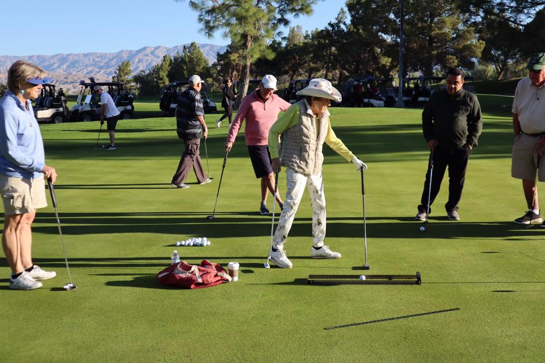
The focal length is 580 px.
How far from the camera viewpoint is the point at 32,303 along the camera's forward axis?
16.6 feet

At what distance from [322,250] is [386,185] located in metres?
5.17

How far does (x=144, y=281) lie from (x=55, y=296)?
826 millimetres

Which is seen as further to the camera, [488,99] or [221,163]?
[488,99]

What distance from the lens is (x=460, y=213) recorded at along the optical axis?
28.6 feet

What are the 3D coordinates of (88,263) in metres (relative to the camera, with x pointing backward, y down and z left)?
(-6.32, 0.89, 1.99)

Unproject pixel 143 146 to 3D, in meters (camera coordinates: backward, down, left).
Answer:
(-20.31, -1.24, 4.49)

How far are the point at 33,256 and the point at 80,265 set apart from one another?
78 cm

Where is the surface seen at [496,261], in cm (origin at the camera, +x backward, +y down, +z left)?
(-621, 85, -239)

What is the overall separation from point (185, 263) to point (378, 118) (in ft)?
78.8

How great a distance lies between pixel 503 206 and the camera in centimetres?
907

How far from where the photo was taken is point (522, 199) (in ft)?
31.4

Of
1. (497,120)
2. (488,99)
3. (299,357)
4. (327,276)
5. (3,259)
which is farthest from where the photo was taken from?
(488,99)

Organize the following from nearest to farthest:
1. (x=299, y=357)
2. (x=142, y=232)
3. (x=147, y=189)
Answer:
(x=299, y=357) → (x=142, y=232) → (x=147, y=189)

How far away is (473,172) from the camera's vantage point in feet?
41.2

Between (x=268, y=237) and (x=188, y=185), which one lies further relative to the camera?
(x=188, y=185)

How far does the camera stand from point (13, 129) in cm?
511

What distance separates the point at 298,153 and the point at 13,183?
9.05 ft

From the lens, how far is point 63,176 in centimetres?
1319

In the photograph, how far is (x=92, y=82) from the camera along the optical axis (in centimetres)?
3275

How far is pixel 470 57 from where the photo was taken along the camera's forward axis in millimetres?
62844

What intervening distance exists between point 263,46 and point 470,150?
28842 mm

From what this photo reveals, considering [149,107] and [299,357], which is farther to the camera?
[149,107]
